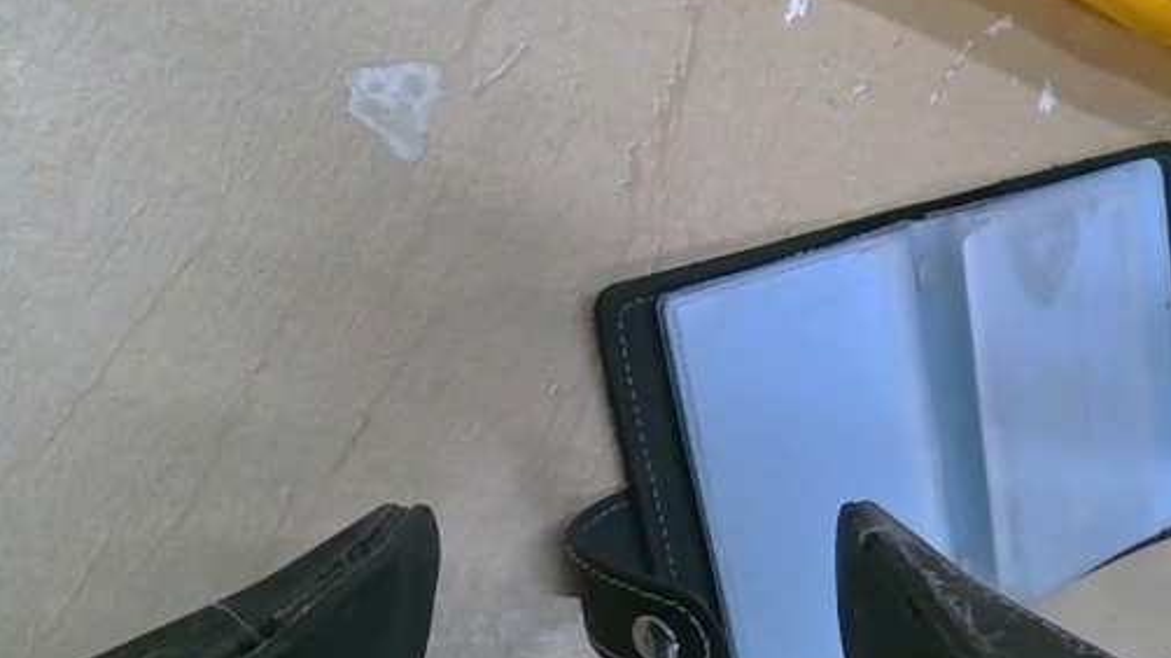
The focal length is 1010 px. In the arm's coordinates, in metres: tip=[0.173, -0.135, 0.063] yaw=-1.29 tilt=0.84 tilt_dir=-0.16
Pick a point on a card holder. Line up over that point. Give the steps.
Card holder: pixel (927, 360)
Spot straight below the gripper: (525, 460)
Offset right in the image ≈ 0.089 m
Offset up in the image ≈ 0.018 m
Image right, in the arm's axes = (cos(yaw), sin(yaw)) = (cos(-1.29), sin(-1.29)) = (0.277, -0.961)
Image up, in the arm's axes = (-sin(yaw), cos(yaw)) = (0.961, 0.277)
Move = offset right * image right + offset up * image up = 0.089 * (0.277, -0.961) + 0.018 * (0.961, 0.277) = (0.042, -0.081) m
New position = tip + move = (0.173, -0.135) + (0.042, -0.081) = (0.215, -0.216) m
Length of the move = sqrt(0.042^2 + (-0.081)^2) = 0.091 m
Lined up before the move (within 0.02 m)? 0.091 >= 0.02, so no
